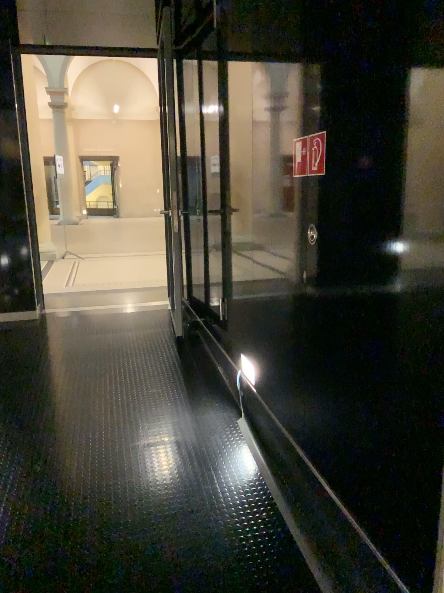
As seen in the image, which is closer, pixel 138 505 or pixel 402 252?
pixel 402 252

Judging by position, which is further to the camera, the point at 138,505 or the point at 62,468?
the point at 62,468

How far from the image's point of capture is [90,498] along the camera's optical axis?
2.29 m

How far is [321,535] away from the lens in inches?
78.1

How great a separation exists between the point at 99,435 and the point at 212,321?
5.45 ft

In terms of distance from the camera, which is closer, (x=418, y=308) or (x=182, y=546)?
(x=418, y=308)

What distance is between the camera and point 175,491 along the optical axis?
233 centimetres

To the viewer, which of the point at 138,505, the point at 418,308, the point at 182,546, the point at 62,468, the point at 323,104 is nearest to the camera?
the point at 418,308

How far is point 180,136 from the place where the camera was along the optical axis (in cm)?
446

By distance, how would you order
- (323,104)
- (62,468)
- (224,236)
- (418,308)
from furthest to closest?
1. (224,236)
2. (62,468)
3. (323,104)
4. (418,308)

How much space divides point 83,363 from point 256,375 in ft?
5.19

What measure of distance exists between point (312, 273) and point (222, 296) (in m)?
2.32

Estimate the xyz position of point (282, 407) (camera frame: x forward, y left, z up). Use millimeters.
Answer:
(2455, -304, -586)

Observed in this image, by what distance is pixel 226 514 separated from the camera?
2.18 m

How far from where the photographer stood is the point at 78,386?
3391 millimetres

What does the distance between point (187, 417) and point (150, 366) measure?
872 millimetres

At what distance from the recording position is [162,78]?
3.93 metres

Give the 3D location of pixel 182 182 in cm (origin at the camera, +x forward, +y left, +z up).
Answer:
(452, 35, 98)

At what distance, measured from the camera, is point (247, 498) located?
7.46ft

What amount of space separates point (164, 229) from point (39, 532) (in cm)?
302

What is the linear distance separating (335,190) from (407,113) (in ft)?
1.50

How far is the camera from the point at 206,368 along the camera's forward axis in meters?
3.77

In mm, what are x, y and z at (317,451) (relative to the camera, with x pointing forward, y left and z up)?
(2074, -403, -680)
